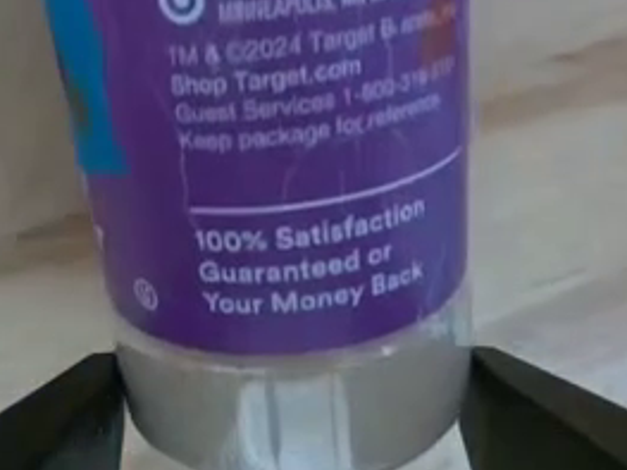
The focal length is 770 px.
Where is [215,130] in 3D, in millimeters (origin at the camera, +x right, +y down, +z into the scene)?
(-9, -10, 72)

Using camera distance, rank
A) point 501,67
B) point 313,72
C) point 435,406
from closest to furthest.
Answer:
1. point 313,72
2. point 435,406
3. point 501,67

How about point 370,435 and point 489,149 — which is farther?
point 489,149

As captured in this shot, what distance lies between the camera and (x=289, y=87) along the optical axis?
71 millimetres

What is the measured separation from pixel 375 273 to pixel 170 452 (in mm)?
34

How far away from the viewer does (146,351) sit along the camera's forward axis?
0.087m

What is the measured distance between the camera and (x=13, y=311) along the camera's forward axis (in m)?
0.116

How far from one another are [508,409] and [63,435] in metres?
0.051

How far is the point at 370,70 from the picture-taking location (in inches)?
2.87

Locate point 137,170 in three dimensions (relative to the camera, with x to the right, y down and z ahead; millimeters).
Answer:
(-18, -6, 76)

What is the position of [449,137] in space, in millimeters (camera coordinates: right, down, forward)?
(14, -10, 83)

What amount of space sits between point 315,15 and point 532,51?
75 millimetres

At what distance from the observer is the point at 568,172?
14.7cm

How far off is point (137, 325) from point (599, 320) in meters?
0.111

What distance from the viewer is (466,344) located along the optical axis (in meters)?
0.101

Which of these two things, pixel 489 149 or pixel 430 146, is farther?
pixel 489 149

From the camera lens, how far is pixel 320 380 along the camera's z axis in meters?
0.083

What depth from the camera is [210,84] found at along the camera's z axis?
2.76 inches

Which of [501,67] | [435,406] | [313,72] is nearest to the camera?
[313,72]

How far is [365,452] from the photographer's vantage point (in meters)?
0.089

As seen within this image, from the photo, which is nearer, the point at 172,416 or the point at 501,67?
the point at 172,416

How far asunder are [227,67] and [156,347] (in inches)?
1.30

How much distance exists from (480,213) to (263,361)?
7.2cm
